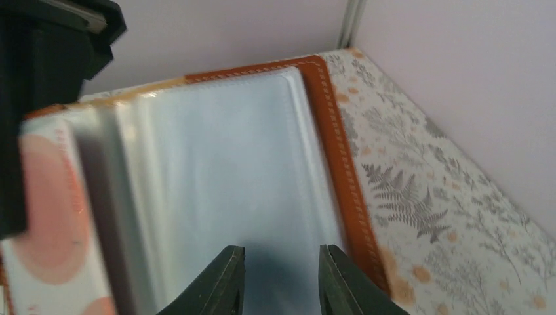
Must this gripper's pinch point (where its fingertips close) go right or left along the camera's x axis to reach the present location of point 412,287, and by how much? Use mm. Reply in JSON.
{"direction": "right", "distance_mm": 168}

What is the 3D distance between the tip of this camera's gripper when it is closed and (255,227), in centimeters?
1.5

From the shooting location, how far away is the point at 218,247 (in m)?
0.098

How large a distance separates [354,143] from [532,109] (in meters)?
0.250

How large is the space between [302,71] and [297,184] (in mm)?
43

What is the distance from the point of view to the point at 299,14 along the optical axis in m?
0.619

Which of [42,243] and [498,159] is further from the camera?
[498,159]

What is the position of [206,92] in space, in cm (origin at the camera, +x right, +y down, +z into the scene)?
(-2.6, -2.3, 9.8)

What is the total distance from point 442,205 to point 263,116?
431 mm

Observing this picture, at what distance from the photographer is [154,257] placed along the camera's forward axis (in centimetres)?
9.9

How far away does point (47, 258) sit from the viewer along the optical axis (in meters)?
0.098

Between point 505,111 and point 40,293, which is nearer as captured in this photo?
point 40,293

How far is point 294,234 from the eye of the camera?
9.9 cm

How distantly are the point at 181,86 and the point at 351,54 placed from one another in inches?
25.99

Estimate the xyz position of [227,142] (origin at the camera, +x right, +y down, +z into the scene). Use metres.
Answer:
(-0.018, -0.006, 0.099)

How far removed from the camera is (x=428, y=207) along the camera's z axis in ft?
1.409

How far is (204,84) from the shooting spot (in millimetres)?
98

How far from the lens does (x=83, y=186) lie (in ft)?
0.293

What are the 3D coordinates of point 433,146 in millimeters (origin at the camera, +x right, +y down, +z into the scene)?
(281, -24, 510)

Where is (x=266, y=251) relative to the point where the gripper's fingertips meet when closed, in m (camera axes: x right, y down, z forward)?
(-0.006, -0.002, 0.003)

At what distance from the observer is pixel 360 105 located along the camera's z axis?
564mm

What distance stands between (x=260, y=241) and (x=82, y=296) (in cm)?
6.1

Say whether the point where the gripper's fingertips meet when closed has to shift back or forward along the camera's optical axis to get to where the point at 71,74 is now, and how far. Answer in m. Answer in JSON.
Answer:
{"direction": "forward", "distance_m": 0.020}

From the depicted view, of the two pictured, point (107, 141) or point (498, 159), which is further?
point (498, 159)

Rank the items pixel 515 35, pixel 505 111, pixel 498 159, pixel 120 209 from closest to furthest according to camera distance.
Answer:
pixel 120 209, pixel 515 35, pixel 505 111, pixel 498 159

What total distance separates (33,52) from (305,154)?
109 millimetres

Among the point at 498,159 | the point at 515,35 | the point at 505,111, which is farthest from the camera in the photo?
the point at 498,159
